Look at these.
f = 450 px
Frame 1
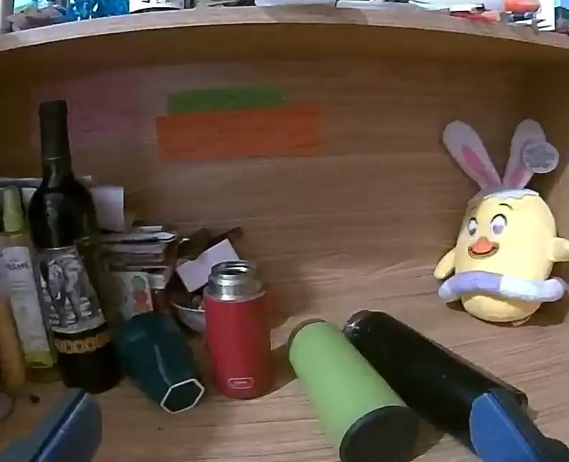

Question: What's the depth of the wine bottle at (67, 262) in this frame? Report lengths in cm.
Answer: roughly 37.5 cm

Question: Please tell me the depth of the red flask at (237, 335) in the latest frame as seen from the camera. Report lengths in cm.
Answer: roughly 39.1 cm

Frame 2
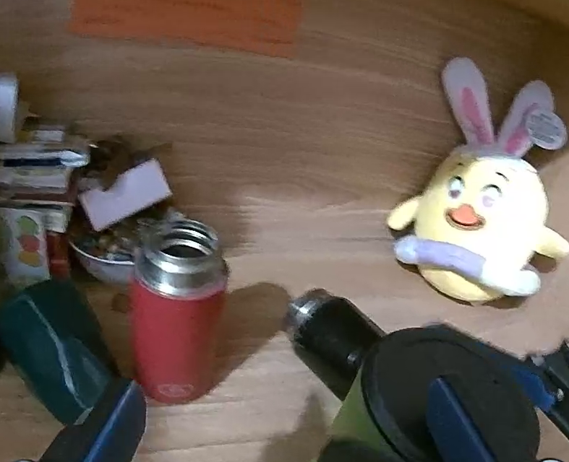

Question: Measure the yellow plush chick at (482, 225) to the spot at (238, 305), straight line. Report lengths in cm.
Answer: roughly 26.8 cm

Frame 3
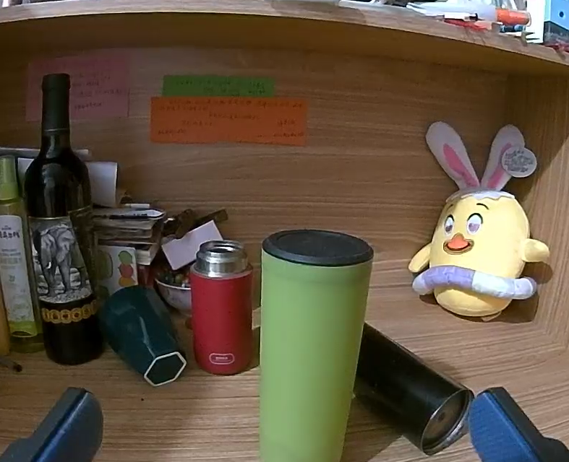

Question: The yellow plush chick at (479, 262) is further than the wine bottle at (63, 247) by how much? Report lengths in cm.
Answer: roughly 14.2 cm

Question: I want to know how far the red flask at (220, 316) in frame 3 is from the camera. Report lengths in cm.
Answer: roughly 41.0 cm

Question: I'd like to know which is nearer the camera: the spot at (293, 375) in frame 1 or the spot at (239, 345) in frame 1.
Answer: the spot at (239, 345) in frame 1

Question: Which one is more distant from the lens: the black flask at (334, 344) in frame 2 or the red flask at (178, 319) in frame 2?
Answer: the black flask

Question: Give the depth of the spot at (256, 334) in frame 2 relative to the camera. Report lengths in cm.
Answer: roughly 38.7 cm

